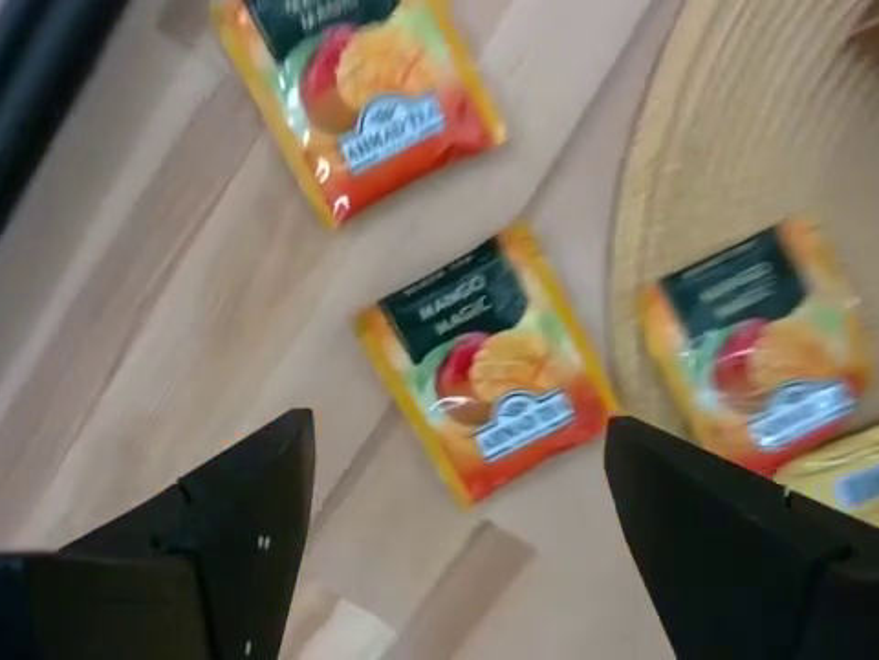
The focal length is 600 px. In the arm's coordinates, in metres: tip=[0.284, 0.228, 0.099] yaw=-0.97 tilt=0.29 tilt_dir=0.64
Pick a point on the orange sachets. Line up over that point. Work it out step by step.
Orange sachets: at (486, 358)
Spot straight below the gripper: (450, 379)
Error right in the picture ≈ 0.012 m
Error up in the picture ≈ 0.007 m
Picture right, in the arm's axes = (cos(yaw), sin(yaw)) = (cos(-0.97), sin(-0.97)) = (0.565, -0.825)
Picture up, in the arm's axes = (-sin(yaw), cos(yaw)) = (0.825, 0.565)
Move = error right × picture right + error up × picture up = 0.012 × (0.565, -0.825) + 0.007 × (0.825, 0.565) = (0.013, -0.006) m
Target = tip + move = (0.284, 0.228) + (0.013, -0.006) = (0.297, 0.222) m
Length of the move = √(0.013² + (-0.006)²) = 0.014 m
Lined up before moving (within 0.02 m)? 0.014 < 0.02, so yes
